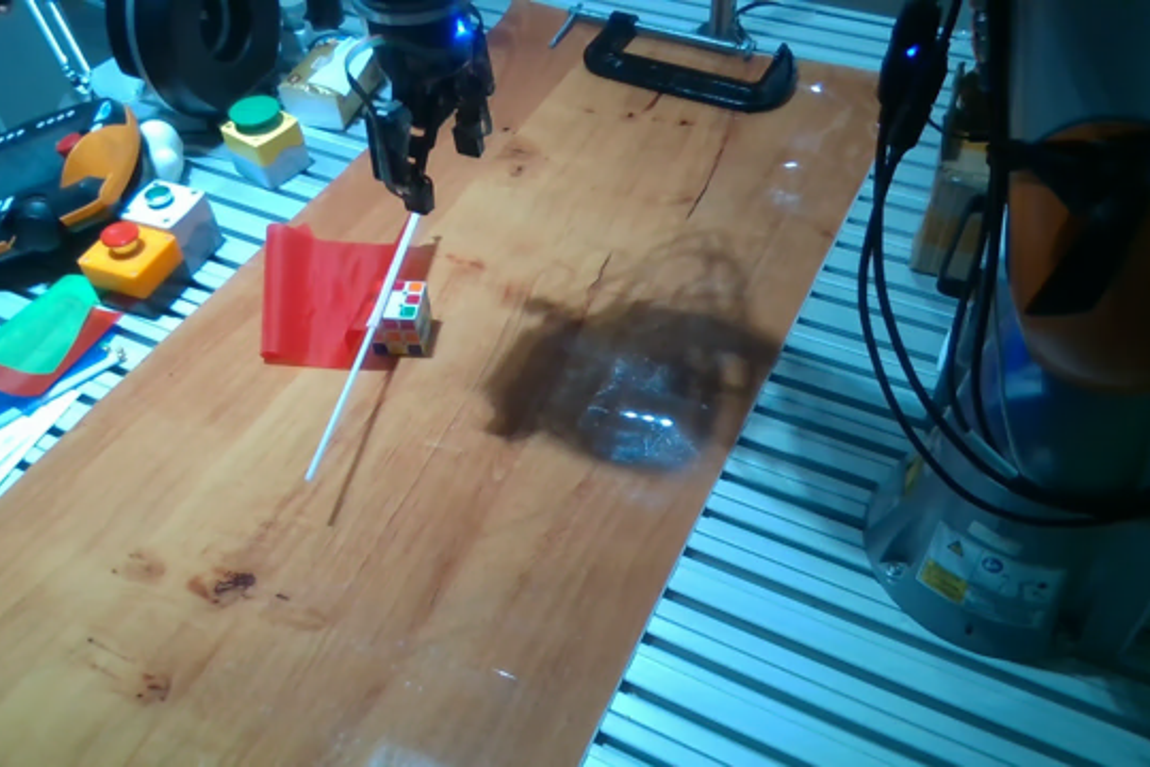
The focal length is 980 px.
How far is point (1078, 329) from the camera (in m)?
0.50
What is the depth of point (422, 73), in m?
0.72
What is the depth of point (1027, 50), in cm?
48.2
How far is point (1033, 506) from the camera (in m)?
0.66
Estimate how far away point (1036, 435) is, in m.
0.66
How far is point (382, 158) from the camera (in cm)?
75.9
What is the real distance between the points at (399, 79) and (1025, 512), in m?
0.54
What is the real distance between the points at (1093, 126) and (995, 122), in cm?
5.8
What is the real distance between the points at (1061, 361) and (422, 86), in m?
0.48
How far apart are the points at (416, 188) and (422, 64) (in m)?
0.10
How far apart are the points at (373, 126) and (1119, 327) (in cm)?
51.4
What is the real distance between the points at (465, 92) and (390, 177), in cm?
9.8
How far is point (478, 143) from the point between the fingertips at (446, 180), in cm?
4.5
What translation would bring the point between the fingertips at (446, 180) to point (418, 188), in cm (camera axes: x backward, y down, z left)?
5.1, 1.7, 1.6
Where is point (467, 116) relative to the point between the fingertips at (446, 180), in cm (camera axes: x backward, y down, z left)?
0.4, -5.4, -1.9
